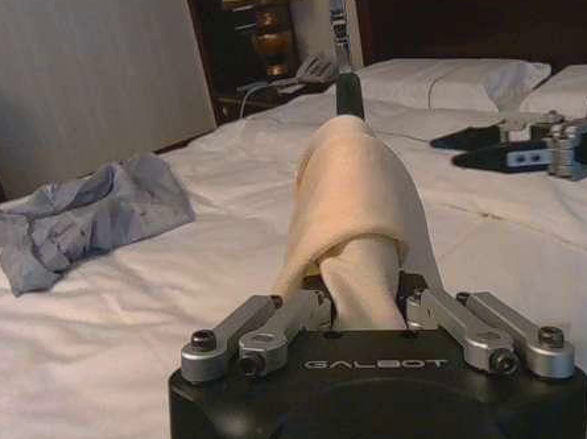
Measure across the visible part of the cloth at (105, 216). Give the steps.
Real span ≈ 42.0 cm
Edge pixels: (1, 251), (183, 192)
Apparent span = √((183 - 1)² + (251 - 192)²) = 191 px
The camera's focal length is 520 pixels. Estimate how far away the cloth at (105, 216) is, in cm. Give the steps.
Distance from the camera = focal length · real span / apparent span = 520 · 42.0 / 191 = 114.3 cm
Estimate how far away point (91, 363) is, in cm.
73.7
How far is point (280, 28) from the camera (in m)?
2.767
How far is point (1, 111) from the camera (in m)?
3.104
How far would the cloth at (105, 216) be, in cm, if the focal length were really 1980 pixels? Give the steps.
Distance from the camera = focal length · real span / apparent span = 1980 · 42.0 / 191 = 435.4 cm
